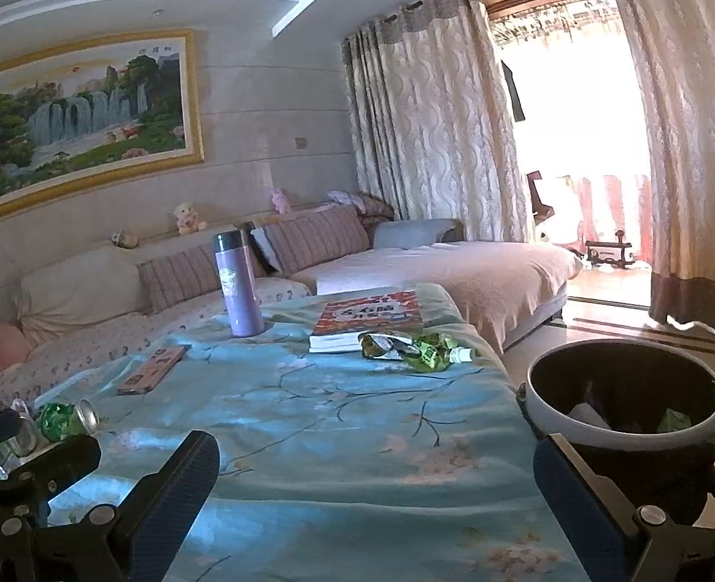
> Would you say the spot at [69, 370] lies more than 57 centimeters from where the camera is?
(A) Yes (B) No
A
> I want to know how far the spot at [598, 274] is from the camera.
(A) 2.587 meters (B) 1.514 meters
A
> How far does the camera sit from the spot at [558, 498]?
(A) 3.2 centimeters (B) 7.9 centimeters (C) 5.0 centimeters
B
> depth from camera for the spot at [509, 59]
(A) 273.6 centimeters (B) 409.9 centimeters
A
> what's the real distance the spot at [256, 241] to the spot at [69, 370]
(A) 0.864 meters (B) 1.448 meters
B
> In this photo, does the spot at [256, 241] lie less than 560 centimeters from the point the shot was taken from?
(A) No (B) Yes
B
